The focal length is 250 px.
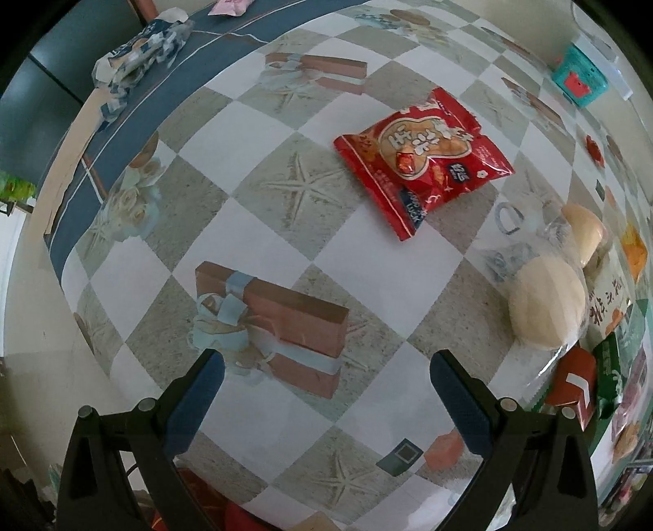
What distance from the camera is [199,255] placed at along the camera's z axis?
13.7 centimetres

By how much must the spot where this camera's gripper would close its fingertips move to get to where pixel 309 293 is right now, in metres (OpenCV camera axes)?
(-0.008, -0.028, 0.003)

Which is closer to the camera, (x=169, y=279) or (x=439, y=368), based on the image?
(x=439, y=368)

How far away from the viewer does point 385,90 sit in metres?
0.147

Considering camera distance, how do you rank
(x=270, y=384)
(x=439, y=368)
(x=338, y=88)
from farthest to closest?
(x=338, y=88) > (x=270, y=384) > (x=439, y=368)

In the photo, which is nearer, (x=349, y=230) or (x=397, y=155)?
(x=397, y=155)

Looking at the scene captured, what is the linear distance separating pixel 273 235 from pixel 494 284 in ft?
0.452

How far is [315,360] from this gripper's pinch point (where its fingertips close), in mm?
10

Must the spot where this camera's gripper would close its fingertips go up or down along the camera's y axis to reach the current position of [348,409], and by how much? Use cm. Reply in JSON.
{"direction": "down", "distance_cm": 3.6}

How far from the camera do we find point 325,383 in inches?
5.01

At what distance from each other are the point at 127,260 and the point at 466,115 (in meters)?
0.243

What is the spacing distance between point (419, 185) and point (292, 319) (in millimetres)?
97

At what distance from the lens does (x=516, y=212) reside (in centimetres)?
13.5

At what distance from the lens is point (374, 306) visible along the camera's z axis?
0.132 meters

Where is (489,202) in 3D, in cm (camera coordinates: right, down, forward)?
(11.0, -5.2, 13.6)

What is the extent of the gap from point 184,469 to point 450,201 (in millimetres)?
254

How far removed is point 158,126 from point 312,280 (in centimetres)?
19.4

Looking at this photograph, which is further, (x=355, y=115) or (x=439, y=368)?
(x=355, y=115)

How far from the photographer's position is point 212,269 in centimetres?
13.6

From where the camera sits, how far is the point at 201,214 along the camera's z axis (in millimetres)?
140

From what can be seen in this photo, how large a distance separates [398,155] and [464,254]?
0.070 m

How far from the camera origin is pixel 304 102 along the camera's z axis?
147 millimetres

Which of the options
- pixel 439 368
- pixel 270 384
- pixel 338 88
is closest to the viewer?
pixel 439 368

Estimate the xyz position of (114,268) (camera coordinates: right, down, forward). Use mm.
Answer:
(-158, -9, 138)

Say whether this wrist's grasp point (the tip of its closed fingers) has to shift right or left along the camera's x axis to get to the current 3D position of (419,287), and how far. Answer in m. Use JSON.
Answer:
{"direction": "right", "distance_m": 0.052}

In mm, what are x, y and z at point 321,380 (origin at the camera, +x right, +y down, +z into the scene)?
(-2, 53, 127)

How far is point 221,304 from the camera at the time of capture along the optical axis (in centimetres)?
13.4
